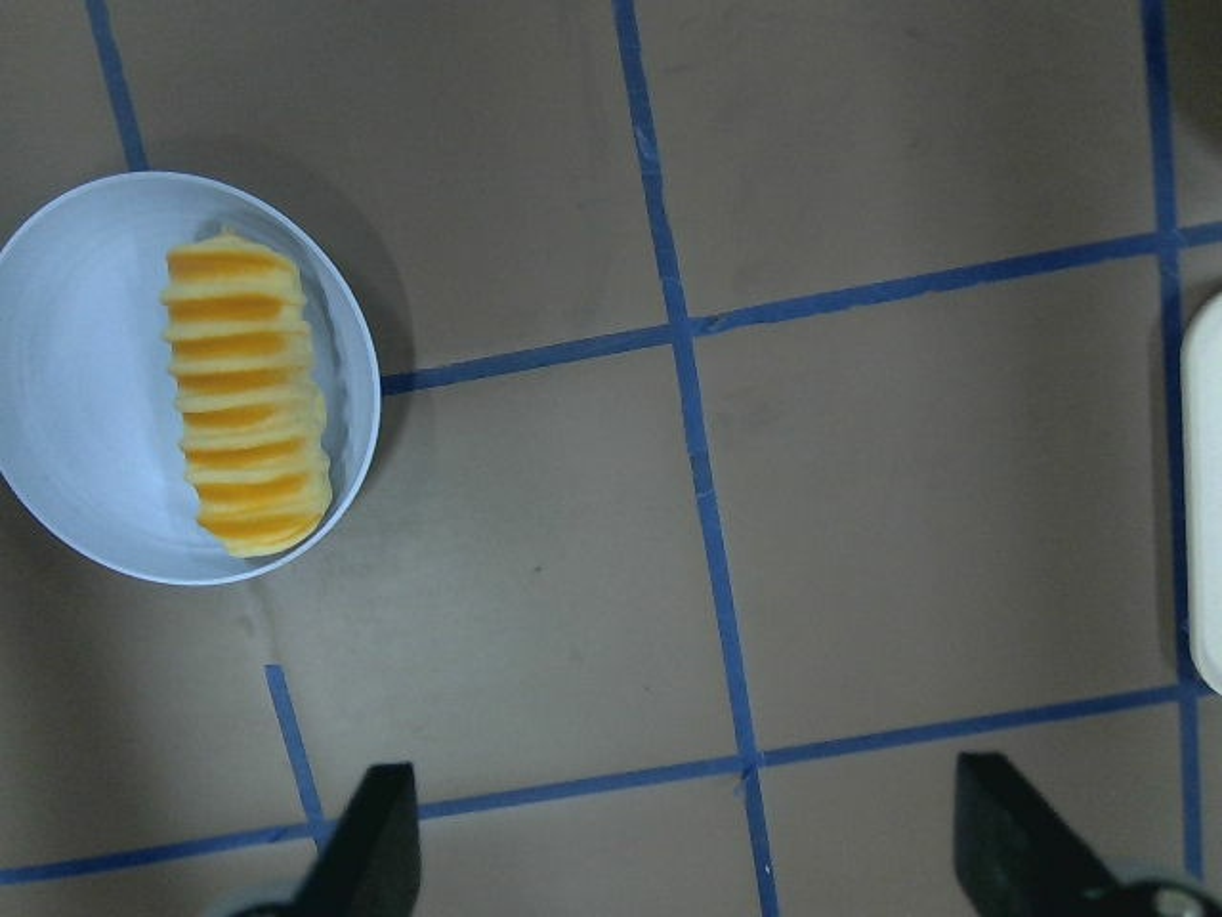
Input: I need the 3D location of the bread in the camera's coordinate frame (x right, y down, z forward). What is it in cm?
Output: (-16.7, -2.4, 40.9)
